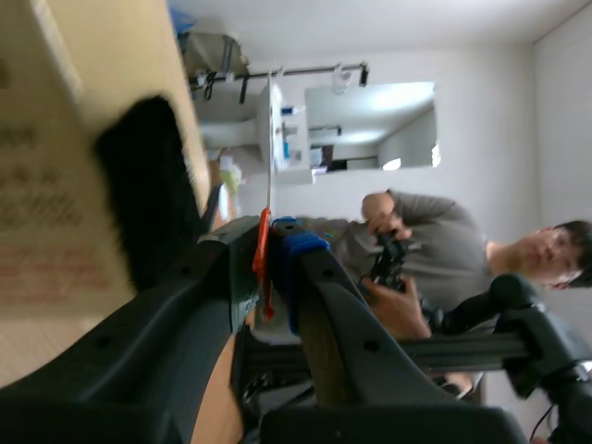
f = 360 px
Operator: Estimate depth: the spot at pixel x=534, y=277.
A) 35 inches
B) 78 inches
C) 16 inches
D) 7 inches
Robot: A)
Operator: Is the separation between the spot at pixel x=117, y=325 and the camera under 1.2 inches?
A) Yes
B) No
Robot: B)
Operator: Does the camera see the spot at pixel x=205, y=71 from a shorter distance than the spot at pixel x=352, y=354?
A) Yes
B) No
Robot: B)
